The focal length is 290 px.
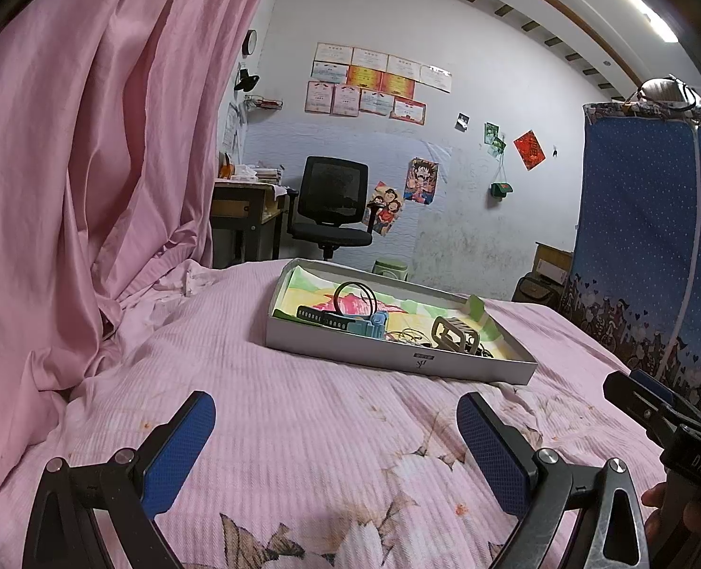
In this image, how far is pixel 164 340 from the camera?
0.797ft

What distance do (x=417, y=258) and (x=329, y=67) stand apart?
1743mm

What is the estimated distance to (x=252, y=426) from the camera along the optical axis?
0.16 meters

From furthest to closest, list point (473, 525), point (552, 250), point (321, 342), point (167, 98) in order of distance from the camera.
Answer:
point (552, 250) > point (167, 98) > point (321, 342) > point (473, 525)

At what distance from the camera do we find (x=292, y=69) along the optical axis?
5.889 feet

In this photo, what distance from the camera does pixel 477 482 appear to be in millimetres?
140

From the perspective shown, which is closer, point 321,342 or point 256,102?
point 321,342

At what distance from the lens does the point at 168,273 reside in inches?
27.86

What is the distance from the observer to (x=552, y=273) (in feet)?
4.90

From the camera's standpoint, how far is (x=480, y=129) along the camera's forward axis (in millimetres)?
2115

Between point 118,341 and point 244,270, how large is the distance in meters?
0.28

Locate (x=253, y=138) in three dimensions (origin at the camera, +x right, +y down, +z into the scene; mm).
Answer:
(-708, -1119, 1920)

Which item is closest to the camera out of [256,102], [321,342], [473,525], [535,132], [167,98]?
[473,525]

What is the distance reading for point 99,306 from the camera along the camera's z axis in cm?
39.4

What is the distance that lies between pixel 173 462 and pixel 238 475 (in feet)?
0.24

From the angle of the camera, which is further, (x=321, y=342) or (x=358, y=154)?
(x=358, y=154)

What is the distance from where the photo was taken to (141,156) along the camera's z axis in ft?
1.25

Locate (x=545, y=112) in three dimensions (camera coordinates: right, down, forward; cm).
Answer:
(201.3, -182.3, 210.4)

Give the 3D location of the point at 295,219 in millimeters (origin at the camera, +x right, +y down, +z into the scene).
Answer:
(-381, -456, 1984)

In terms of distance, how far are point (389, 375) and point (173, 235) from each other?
847 millimetres

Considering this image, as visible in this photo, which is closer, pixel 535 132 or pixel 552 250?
pixel 552 250

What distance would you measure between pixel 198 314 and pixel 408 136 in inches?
88.40

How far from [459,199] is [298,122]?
56.21 inches
